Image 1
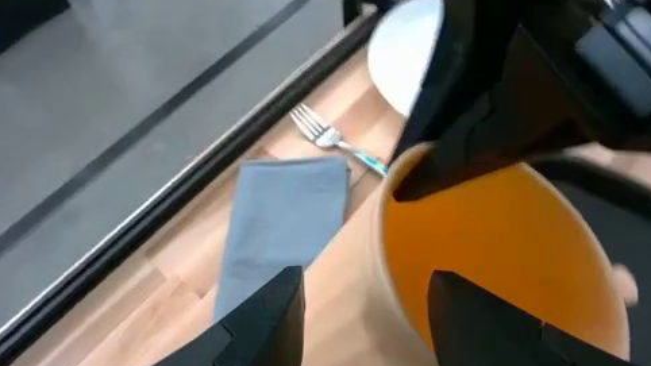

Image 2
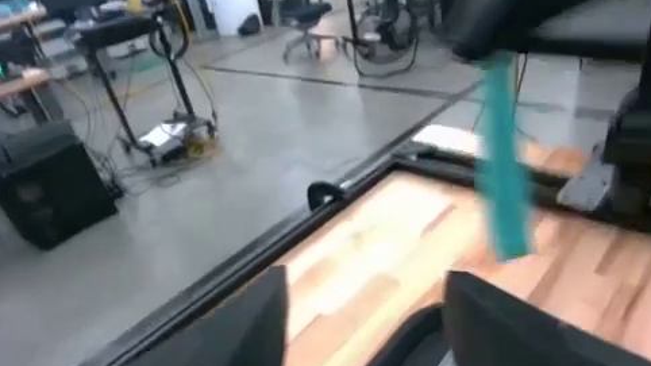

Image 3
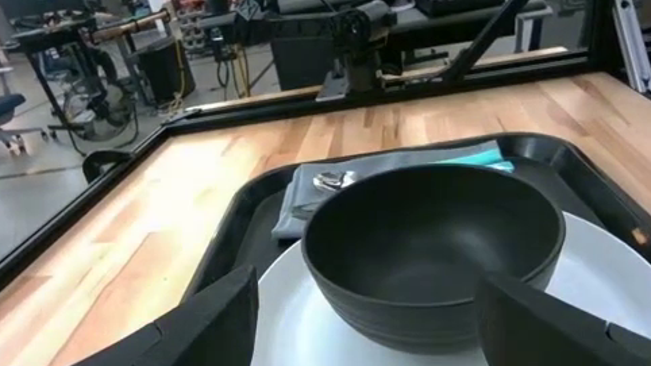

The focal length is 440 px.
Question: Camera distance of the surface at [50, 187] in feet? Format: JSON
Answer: {"answer_ft": 11.1}

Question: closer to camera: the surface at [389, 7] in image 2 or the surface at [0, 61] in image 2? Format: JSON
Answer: {"answer": "surface at [0, 61] in image 2"}

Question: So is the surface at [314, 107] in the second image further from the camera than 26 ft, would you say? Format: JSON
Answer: {"answer": false}

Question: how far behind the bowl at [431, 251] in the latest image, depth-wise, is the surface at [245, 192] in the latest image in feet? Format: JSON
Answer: {"answer_ft": 0.5}

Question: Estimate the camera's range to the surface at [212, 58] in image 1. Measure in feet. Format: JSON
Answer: {"answer_ft": 7.0}

